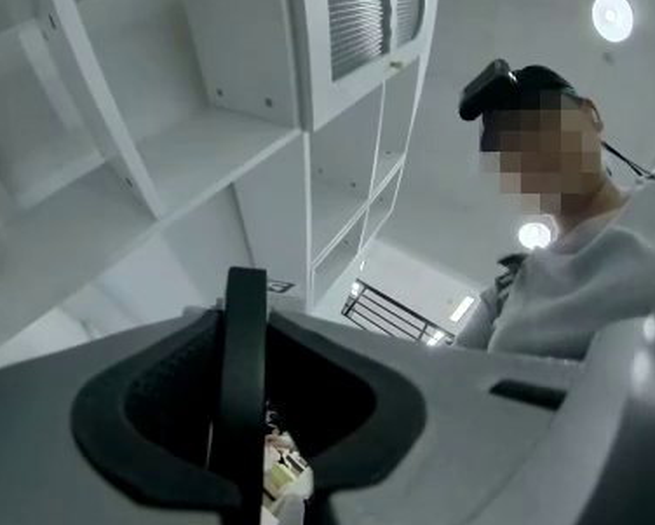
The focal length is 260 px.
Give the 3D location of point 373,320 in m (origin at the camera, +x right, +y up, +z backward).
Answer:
(0.944, -1.170, -5.691)

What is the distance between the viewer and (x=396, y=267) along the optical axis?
6279 millimetres

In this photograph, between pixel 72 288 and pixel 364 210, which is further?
pixel 364 210

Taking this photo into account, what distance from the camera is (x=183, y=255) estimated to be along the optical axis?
63.6cm

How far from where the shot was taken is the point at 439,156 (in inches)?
199.99

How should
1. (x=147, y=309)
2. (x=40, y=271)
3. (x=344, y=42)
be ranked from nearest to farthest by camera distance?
1. (x=40, y=271)
2. (x=344, y=42)
3. (x=147, y=309)

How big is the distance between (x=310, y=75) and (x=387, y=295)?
584.3 cm

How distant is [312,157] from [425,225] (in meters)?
5.679

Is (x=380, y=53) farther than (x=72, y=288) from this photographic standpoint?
Yes

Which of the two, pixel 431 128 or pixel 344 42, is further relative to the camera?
pixel 431 128

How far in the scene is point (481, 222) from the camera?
5.430 m

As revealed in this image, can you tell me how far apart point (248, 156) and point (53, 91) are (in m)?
0.332

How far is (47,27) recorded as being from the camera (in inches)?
3.40

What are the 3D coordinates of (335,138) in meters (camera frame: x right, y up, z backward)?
(0.038, 0.362, -0.738)

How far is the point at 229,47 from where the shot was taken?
29.4cm

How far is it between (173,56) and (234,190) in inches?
15.34

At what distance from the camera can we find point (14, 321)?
0.154 meters

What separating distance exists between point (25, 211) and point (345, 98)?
1.909ft

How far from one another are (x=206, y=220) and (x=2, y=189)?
1.559ft

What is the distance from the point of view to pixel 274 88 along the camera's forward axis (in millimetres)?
319

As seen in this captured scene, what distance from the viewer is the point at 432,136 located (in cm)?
485.6

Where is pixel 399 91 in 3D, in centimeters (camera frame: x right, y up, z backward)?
(28.7, 56.7, -81.3)

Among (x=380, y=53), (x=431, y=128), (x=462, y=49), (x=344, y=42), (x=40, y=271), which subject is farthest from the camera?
(x=431, y=128)
